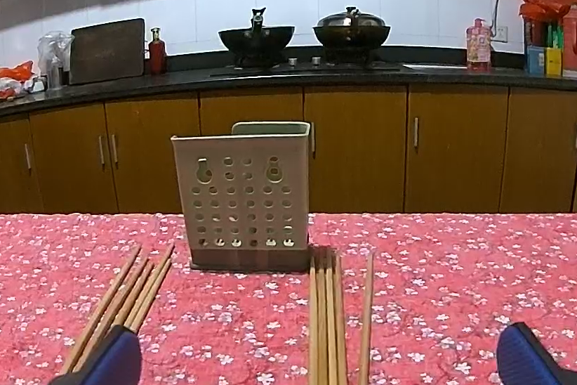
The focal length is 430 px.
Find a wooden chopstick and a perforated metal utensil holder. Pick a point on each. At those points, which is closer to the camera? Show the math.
Wooden chopstick: pixel (366, 308), depth ≈ 37.1 cm
Perforated metal utensil holder: pixel (242, 185), depth ≈ 41.4 cm
Depths: 37.1 < 41.4
Answer: wooden chopstick
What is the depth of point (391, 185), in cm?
163.5
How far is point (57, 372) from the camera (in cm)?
28.1
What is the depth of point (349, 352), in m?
0.325
